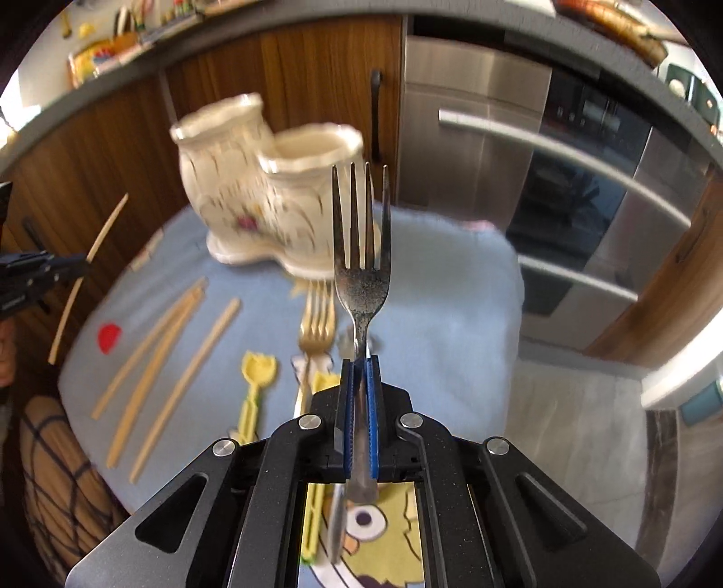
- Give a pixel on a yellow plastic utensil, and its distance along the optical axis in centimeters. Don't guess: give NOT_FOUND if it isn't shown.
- x=255, y=389, 18.4 cm
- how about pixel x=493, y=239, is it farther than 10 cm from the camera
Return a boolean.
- True
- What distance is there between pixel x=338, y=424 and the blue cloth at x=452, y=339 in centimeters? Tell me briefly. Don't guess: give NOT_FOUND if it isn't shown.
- approx 15.5 cm
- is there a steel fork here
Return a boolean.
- True
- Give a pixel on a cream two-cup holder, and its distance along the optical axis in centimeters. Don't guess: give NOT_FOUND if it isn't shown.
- x=271, y=195, 17.9 cm
